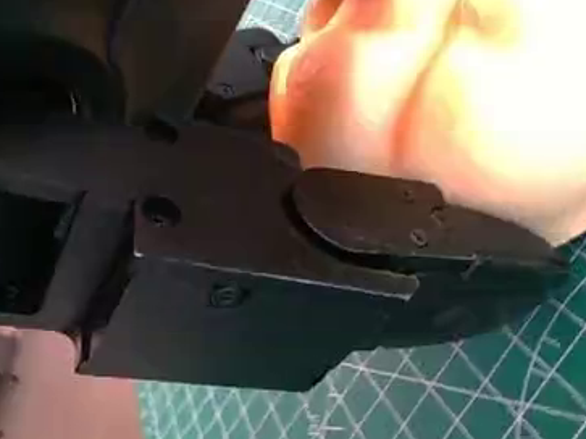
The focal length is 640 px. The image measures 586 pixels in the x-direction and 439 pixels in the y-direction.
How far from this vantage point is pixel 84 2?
61mm

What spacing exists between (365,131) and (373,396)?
67mm

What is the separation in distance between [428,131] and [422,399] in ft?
0.197

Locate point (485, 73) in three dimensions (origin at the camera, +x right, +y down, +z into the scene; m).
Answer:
(0.029, -0.022, 0.093)

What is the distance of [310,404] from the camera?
0.519ft

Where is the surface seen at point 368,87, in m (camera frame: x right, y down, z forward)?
(0.012, -0.021, 0.100)

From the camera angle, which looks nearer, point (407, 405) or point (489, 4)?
point (489, 4)

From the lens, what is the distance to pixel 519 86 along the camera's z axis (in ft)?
0.301

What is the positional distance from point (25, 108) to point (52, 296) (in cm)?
2.0

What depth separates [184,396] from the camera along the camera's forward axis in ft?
0.700

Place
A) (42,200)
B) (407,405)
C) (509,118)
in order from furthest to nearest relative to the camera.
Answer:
1. (407,405)
2. (509,118)
3. (42,200)

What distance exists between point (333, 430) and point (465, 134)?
0.084 meters

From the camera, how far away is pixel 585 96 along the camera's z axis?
0.091 m

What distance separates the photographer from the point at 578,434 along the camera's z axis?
101 mm

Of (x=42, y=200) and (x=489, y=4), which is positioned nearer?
(x=42, y=200)

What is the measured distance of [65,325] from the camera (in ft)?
0.236

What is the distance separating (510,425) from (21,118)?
93 mm

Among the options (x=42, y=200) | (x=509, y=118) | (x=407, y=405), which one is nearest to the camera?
(x=42, y=200)

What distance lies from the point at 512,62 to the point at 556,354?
50mm

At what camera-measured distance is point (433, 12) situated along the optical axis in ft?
0.325

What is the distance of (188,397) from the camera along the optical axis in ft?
0.695

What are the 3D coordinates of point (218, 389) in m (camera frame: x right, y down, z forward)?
(-0.023, 0.052, 0.197)
